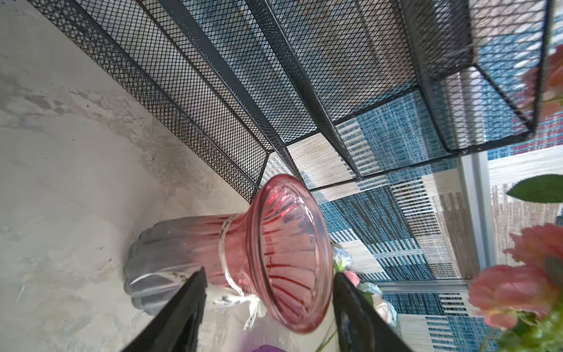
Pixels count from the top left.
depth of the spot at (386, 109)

0.335m

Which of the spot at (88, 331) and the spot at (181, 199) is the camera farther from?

The spot at (181, 199)

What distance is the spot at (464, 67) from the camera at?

0.236m

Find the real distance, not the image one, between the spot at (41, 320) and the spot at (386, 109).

0.478m

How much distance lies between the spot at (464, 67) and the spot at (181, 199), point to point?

0.404m

